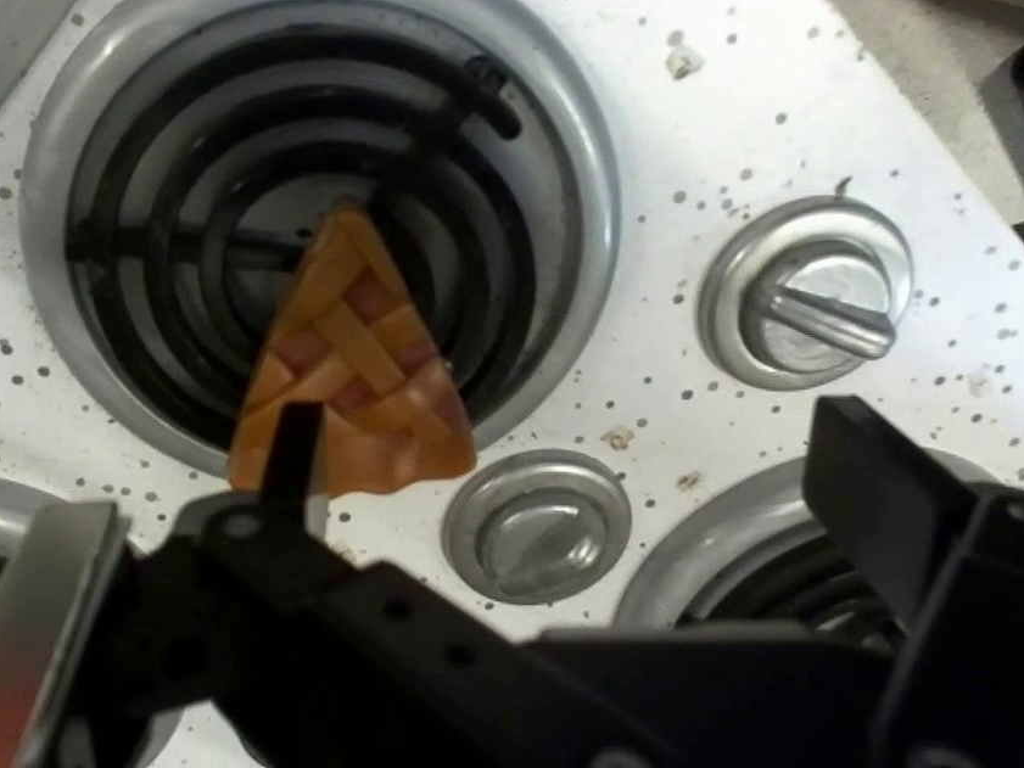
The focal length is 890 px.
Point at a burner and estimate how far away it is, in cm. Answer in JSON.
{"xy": [319, 72], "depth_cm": 18.5}
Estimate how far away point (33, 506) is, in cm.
23.4
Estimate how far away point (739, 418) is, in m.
0.246
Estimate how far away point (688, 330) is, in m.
0.232
